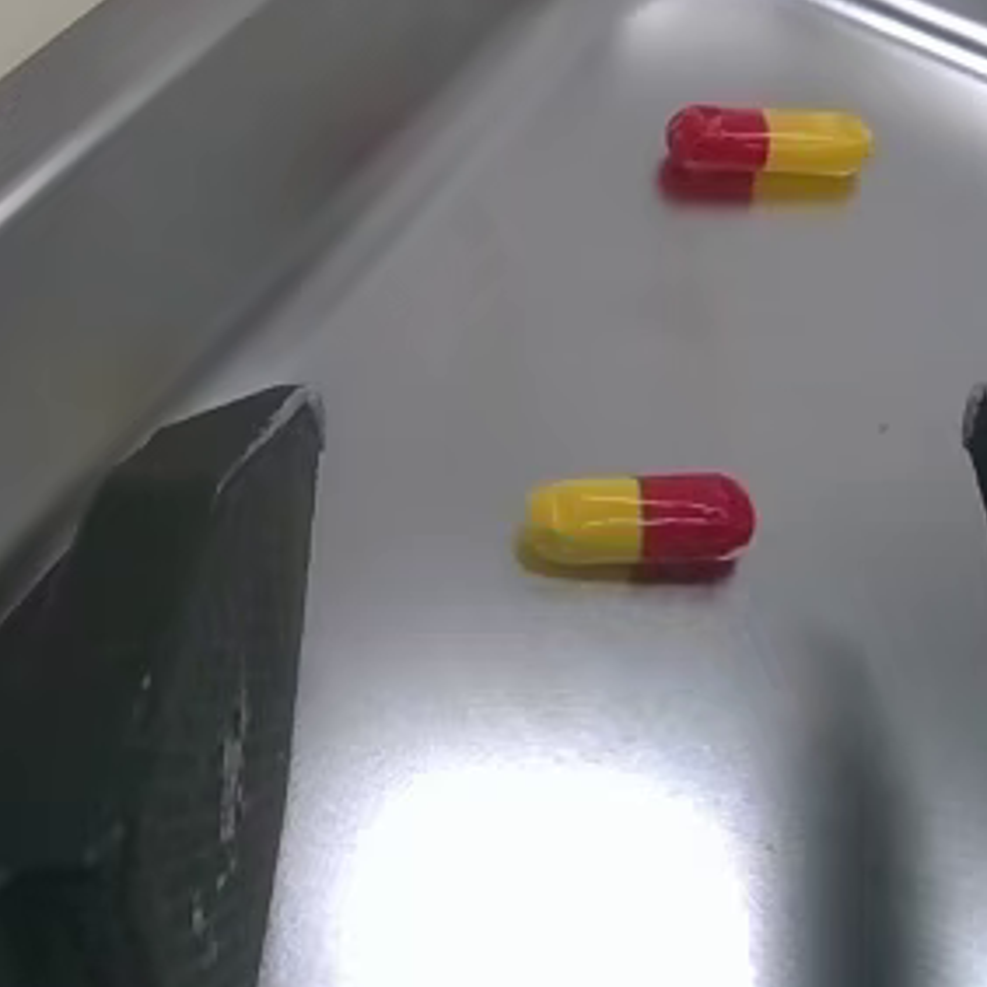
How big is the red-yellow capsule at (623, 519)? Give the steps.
True span ~ 1.9 cm
Opposite edges: (529, 522), (753, 516)
Span in pixels = sqrt((753 - 529)**2 + (522 - 516)**2) = 224 px
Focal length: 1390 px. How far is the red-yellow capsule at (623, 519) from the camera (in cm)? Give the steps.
Depth = focal length * true span / span in pixels = 1390 * 1.9 / 224 = 11.8 cm
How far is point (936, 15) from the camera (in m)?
0.174
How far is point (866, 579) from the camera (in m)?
0.124
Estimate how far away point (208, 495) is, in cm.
8.2
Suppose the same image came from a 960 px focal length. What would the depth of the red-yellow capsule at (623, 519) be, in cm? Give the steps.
Depth = focal length * true span / span in pixels = 960 * 1.9 / 224 = 8.1 cm
